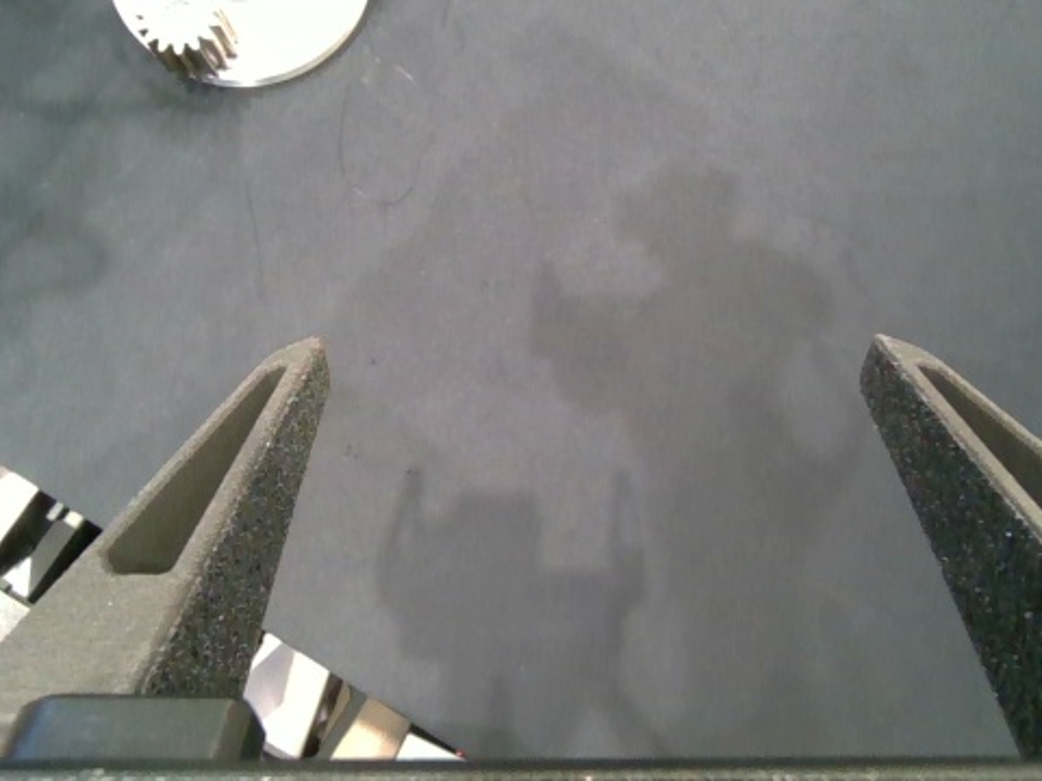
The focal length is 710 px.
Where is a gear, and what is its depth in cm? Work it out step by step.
Location: (200, 35)
Edge pixels: (142, 39), (235, 39)
Apparent size = 235 - 142 = 93 px
Real size: about 4.6 cm
Depth = focal length * real size / apparent size = 710 * 4.6 / 93 = 35.1 cm
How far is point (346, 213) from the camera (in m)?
0.366
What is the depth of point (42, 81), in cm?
36.6
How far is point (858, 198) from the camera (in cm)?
38.2
